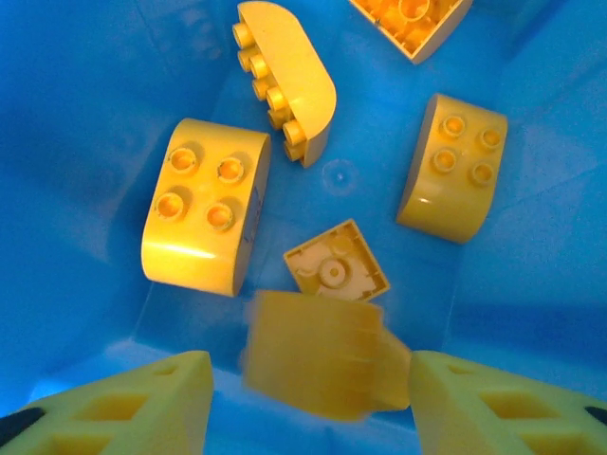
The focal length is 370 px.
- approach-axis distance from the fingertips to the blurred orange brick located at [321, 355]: 0.5 cm.
